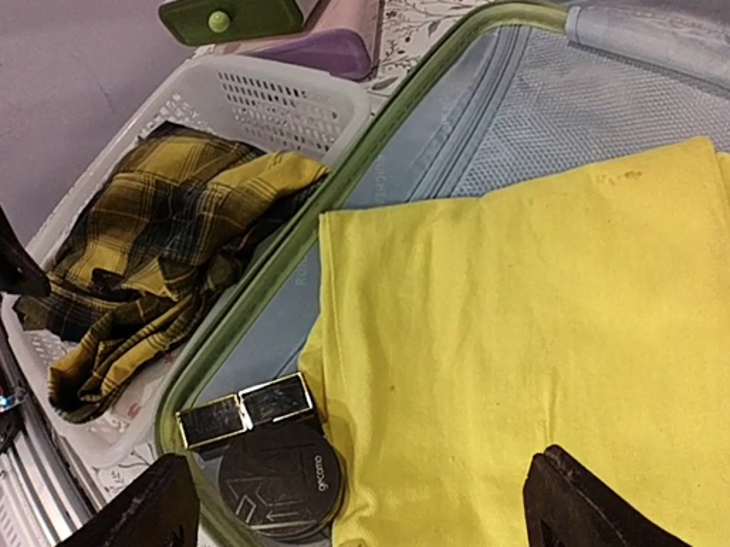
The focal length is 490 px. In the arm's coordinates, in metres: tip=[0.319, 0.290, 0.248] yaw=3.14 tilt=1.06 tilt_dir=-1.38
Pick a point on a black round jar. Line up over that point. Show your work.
Black round jar: pixel (283, 476)
Going straight down, the gripper lands at: (463, 495)
Offset right in the picture ≈ -0.082 m
Offset up in the picture ≈ 0.013 m
Picture right, in the arm's axes = (cos(yaw), sin(yaw)) = (cos(3.14), sin(3.14)) = (-1.000, 0.002)
Picture up, in the arm's axes = (-sin(yaw), cos(yaw)) = (-0.002, -1.000)
Move = offset right · picture right + offset up · picture up = -0.082 · (-1.000, 0.002) + 0.013 · (-0.002, -1.000) = (0.082, -0.013) m
Goal = tip + move = (0.319, 0.290) + (0.082, -0.013) = (0.401, 0.277) m
Length of the move = √(0.082² + (-0.013)²) = 0.083 m
Lined up before the move (within 0.02 m)? 0.083 ≥ 0.02, so no
